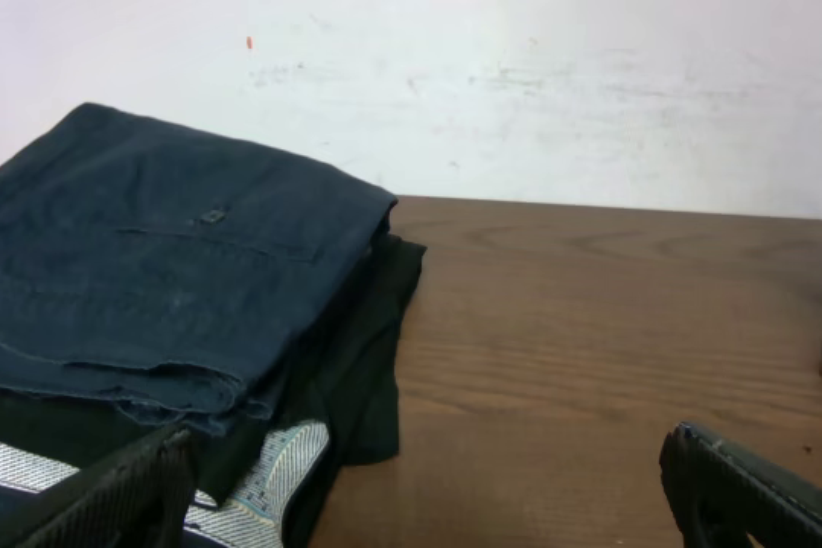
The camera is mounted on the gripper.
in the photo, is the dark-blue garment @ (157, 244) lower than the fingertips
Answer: No.
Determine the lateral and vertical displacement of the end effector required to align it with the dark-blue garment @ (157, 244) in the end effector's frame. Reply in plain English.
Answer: To center the dark-blue garment @ (157, 244) on the tool axis, the gripper moves 0.152m to the left and 0.032m down.
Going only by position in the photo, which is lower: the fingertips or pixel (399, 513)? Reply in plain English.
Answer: In the photo, pixel (399, 513) appears lower than the fingertips.
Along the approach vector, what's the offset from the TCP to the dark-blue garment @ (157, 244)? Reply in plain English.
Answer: In the gripper's forward direction, the gap from the tips to the dark-blue garment @ (157, 244) measures 0.181m.
